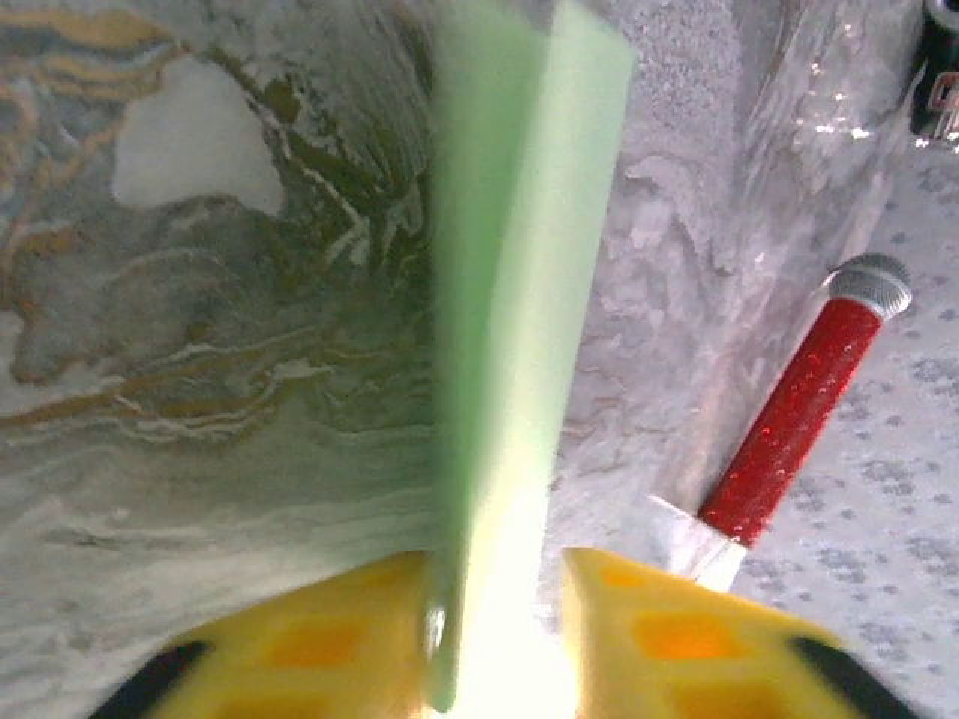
I'd like the real length of the small red cylinder, please.
1. 0.095 meters 2. 0.185 meters
2.
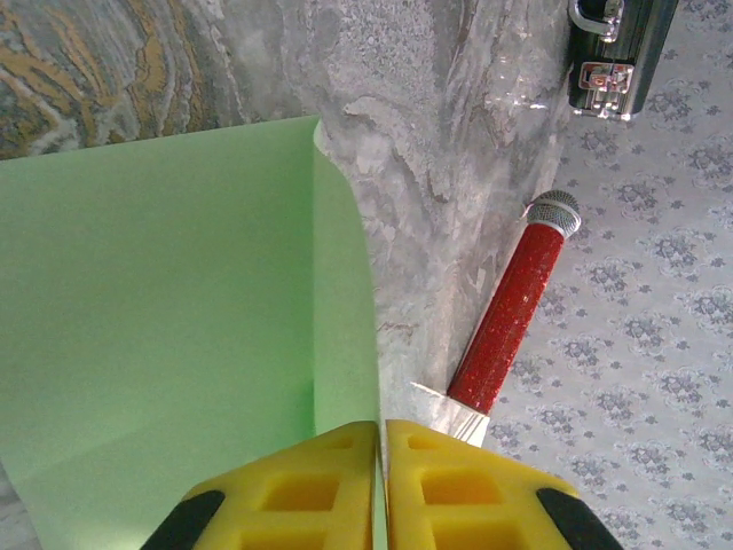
I'd like the real length of the red glittery cylinder, please.
1. 0.185 meters 2. 0.111 meters
1.
